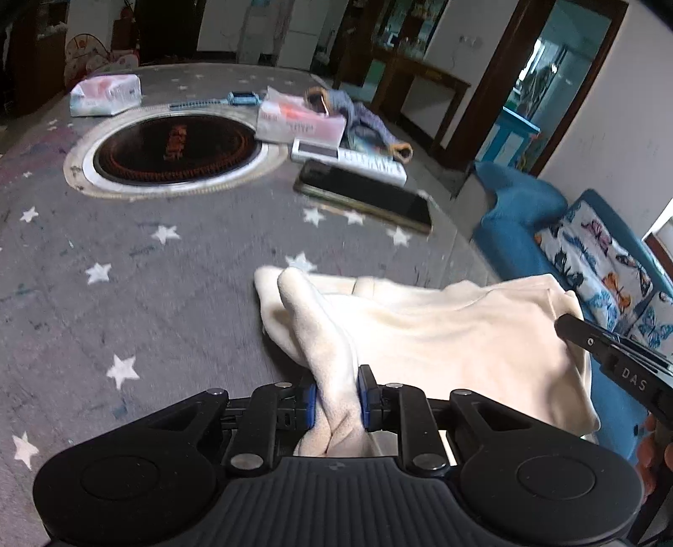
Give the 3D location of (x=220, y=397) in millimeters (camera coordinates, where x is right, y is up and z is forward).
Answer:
(-38, -32, 91)

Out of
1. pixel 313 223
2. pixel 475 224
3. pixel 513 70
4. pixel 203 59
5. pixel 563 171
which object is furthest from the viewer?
pixel 203 59

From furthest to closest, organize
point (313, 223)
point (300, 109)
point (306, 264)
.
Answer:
point (300, 109) → point (313, 223) → point (306, 264)

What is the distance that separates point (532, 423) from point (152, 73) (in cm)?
92.9

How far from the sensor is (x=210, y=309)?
0.673ft

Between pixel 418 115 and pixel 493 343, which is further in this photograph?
pixel 418 115

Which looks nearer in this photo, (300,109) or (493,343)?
(493,343)

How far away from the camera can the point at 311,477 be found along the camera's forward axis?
0.055 meters

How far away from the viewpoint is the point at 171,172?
296mm

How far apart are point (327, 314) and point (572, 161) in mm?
2035

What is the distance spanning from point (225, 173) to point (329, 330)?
0.258 meters

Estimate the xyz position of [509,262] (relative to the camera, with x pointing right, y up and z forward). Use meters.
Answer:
(0.643, 0.128, 1.049)

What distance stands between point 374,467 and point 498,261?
120.4cm

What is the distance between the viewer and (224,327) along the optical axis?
0.657ft

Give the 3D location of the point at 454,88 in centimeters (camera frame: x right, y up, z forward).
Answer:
(92.0, 164.8, 194.9)

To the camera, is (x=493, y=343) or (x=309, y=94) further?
(x=309, y=94)

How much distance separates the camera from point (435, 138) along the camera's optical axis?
7.863ft

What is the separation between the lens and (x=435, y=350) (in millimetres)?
207

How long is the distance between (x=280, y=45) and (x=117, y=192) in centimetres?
440.8

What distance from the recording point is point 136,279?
20.0 cm

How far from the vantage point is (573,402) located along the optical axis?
178mm

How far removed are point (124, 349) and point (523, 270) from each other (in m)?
1.203

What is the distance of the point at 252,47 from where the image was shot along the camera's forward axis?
3271 millimetres
